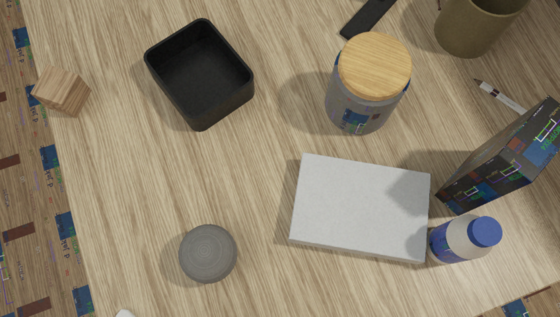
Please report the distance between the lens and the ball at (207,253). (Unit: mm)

480 millimetres.

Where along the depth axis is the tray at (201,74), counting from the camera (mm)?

615 millimetres.

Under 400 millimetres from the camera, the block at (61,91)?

No.

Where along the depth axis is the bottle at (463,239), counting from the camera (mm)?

463 millimetres.

